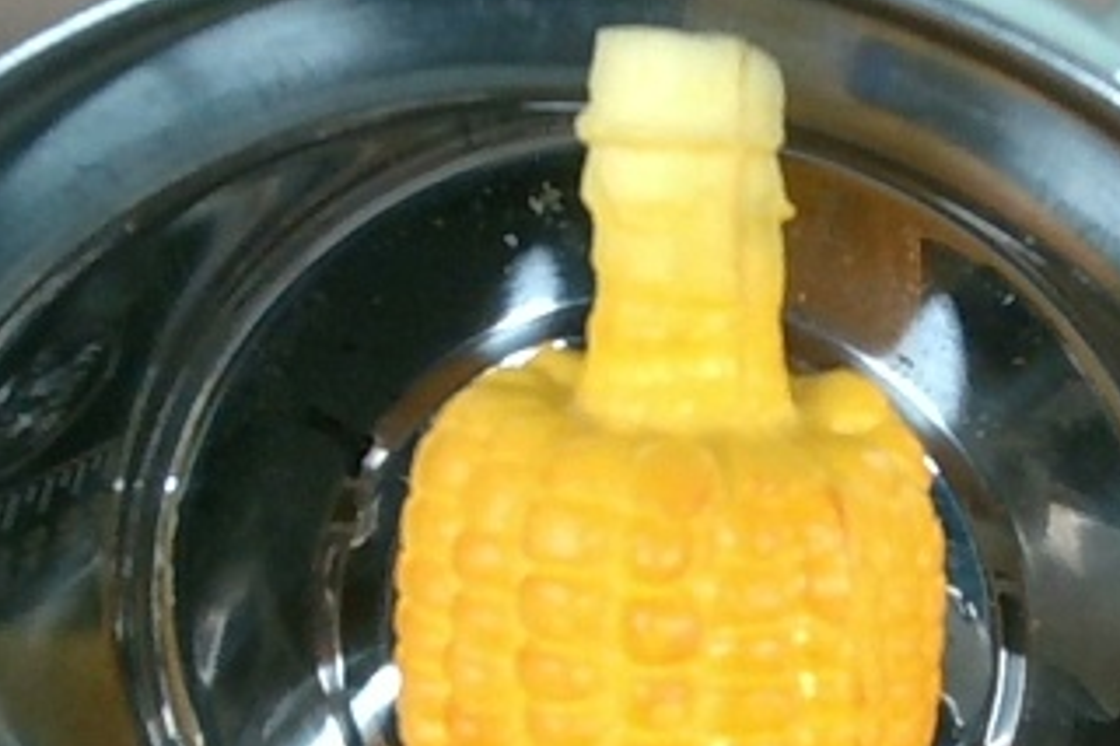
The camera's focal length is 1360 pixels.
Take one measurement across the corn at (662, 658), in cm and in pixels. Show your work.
Physical span ~ 4.8 cm
Edges: (397, 658), (943, 658)
Span in the image = 943 - 397 = 546 px
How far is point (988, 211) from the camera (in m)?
0.153
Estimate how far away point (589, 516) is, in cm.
10.7
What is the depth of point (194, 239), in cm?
19.1
